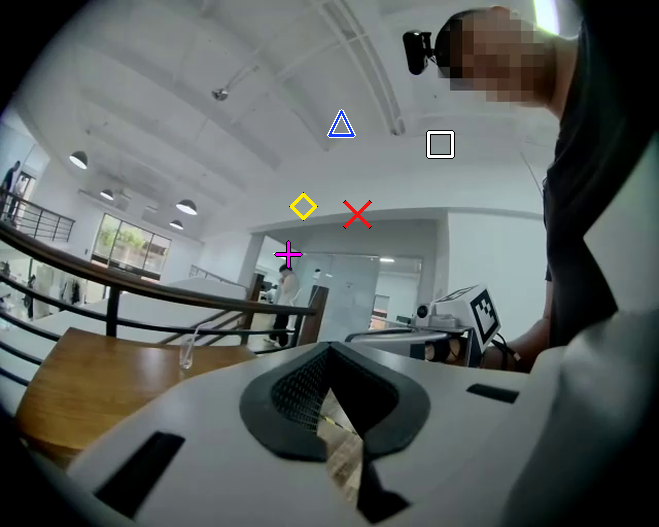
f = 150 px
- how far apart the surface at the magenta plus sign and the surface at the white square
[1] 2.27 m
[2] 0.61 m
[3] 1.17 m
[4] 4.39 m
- 4
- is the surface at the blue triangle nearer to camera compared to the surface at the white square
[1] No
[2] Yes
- 1
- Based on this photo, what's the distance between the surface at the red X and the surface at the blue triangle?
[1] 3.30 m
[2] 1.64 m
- 2
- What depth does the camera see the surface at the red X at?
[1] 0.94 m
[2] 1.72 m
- 2
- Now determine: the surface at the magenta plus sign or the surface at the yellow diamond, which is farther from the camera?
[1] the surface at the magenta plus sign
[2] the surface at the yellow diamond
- 1
